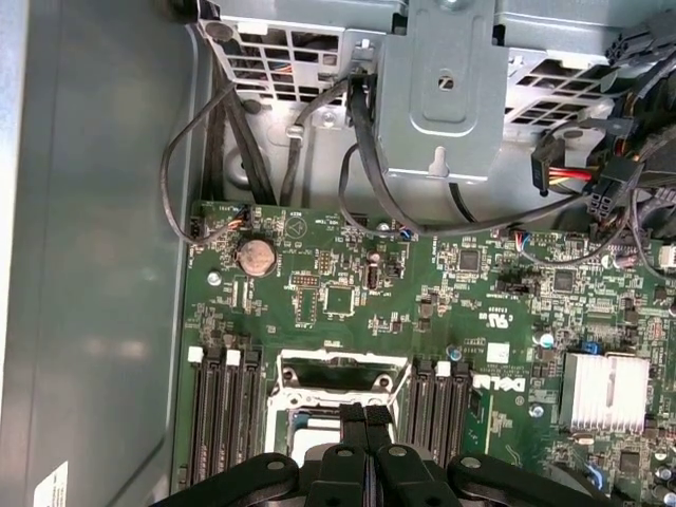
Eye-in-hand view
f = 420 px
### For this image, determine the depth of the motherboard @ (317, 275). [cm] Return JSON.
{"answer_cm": 24.2}

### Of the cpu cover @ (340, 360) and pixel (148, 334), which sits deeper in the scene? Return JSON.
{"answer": "cpu cover @ (340, 360)"}

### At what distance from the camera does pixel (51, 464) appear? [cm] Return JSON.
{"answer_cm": 12.9}

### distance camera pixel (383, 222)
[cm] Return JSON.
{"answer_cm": 24.2}

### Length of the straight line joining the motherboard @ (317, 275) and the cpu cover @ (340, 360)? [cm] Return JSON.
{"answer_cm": 5.2}

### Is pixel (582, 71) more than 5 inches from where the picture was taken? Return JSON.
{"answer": true}

